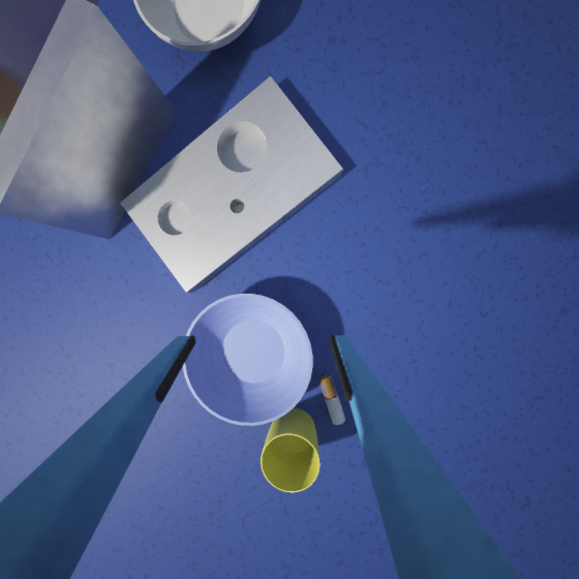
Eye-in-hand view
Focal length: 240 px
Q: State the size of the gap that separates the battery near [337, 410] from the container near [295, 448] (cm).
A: 1.9 centimetres.
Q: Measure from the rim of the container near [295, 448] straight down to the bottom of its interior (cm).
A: 4.7 centimetres.
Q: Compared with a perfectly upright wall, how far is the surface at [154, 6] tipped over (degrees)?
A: 47 deg.
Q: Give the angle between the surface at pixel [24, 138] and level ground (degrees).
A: 0 deg.
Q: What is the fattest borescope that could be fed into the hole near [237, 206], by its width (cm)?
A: 1.5 centimetres.
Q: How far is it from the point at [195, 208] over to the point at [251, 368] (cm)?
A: 18.2 centimetres.
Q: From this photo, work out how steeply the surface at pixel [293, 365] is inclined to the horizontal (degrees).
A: 43 deg.
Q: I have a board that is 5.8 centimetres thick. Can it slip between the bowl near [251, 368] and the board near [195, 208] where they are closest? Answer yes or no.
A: No.
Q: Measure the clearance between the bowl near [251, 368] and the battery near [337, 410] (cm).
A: 2.2 centimetres.
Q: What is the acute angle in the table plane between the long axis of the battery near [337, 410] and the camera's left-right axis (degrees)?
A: 72 deg.
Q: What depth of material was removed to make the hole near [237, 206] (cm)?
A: 1.6 centimetres.
